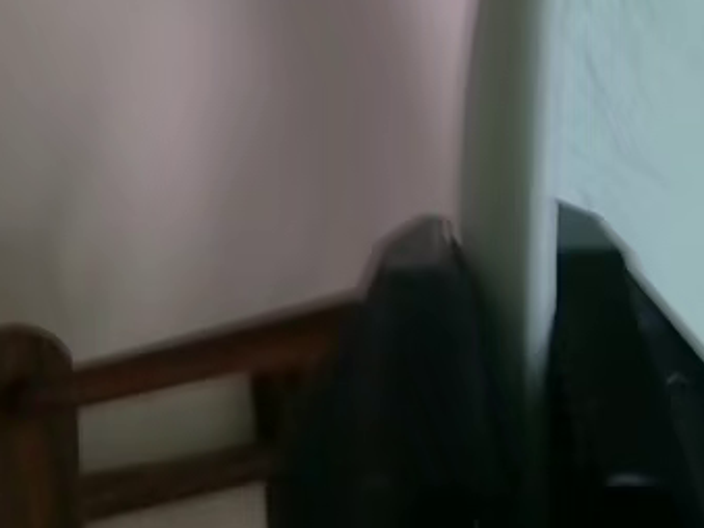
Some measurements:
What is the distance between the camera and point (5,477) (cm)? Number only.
15.8
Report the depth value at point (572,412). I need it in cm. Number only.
6.2
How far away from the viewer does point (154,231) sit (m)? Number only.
0.223
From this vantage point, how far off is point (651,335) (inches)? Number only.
2.6
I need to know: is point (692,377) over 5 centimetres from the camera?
Yes.
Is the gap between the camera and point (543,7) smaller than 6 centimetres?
No.
